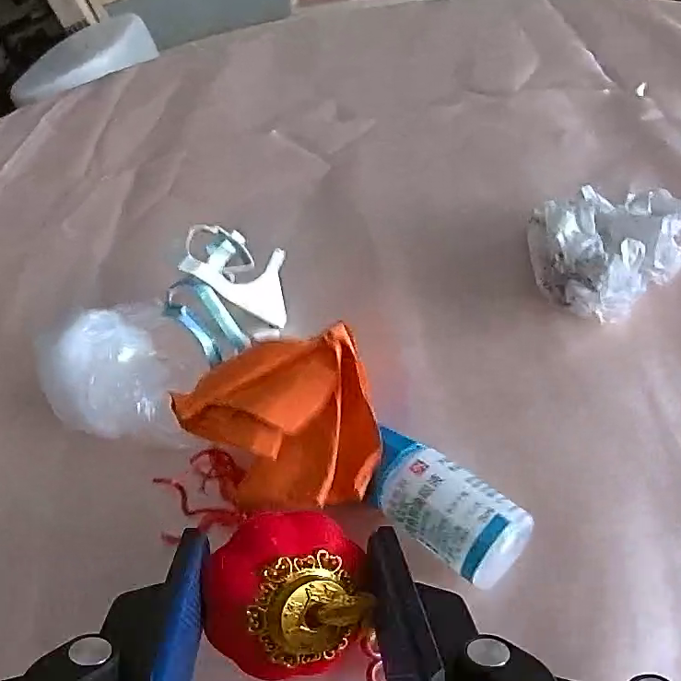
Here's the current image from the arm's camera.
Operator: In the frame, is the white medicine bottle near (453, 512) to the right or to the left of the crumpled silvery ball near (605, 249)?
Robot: left
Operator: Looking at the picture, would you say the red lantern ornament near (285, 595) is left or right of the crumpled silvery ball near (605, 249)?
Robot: left
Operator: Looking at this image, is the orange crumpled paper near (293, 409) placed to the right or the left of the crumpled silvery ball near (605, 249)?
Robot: left
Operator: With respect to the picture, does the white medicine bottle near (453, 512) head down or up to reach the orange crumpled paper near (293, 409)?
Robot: up
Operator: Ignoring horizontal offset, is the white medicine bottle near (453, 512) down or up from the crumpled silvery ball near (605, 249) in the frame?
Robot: down
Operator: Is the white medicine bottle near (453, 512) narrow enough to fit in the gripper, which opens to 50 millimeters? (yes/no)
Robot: yes
